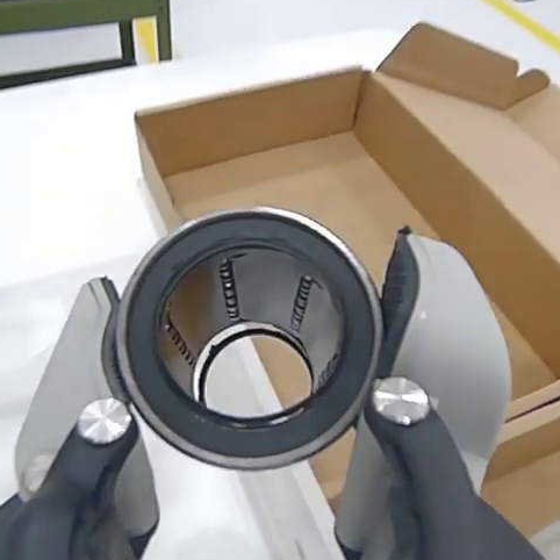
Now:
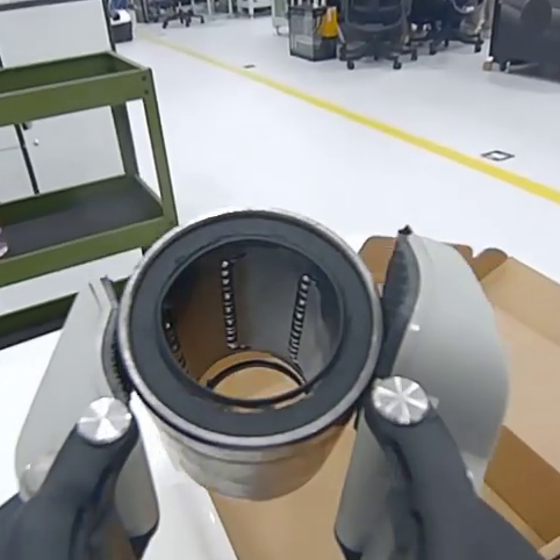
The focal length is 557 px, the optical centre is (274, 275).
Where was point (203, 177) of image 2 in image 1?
out of view
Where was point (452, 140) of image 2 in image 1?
out of view
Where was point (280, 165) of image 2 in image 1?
out of view
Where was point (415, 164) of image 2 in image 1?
out of view
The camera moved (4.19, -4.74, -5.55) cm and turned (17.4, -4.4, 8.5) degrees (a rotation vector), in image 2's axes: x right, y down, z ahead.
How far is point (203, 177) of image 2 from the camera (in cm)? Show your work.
Same point in image 1: out of view, so can't triangulate
Estimated depth ~ 246.2 cm
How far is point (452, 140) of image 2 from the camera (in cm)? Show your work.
Same point in image 1: out of view, so can't triangulate
Estimated depth ~ 252.2 cm
